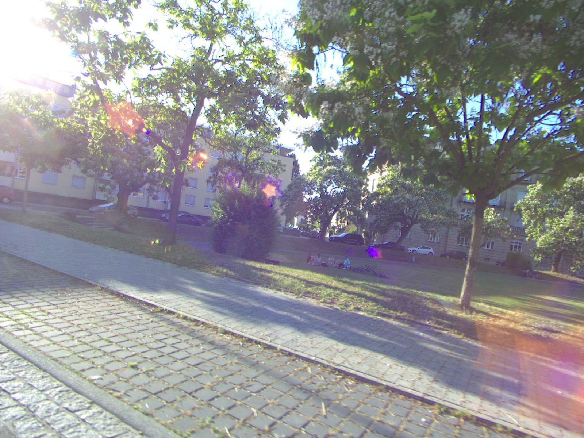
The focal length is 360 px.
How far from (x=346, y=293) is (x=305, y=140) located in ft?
10.9

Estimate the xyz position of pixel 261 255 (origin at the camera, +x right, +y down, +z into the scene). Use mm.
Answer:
(-1177, 1372, 14100)

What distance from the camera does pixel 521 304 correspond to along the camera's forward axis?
680 inches

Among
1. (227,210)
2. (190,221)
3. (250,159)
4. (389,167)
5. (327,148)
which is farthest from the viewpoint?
(190,221)

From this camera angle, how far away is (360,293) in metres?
7.53

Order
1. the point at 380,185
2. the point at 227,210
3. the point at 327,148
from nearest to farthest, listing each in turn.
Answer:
1. the point at 327,148
2. the point at 227,210
3. the point at 380,185

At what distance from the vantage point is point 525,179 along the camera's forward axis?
6.13 m

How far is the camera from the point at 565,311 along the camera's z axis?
16757 millimetres

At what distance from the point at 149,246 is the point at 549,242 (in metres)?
45.7

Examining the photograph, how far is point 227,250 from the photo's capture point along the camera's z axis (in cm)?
1309

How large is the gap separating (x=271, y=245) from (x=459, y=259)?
1545 inches

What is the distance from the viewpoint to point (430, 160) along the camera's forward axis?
6580 millimetres

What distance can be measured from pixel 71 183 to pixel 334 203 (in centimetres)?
3580

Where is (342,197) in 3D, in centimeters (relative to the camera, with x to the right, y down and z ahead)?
(556, -229, 3956)

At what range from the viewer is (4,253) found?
839cm

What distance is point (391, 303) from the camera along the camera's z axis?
693 centimetres

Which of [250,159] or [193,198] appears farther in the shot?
[193,198]

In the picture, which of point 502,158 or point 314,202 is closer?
point 502,158

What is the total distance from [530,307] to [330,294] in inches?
561

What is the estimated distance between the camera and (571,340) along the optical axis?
5.65m

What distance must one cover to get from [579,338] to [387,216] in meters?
34.0

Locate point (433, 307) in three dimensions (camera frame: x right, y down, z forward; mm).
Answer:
(2779, 1678, 6954)

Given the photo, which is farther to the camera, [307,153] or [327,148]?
[327,148]
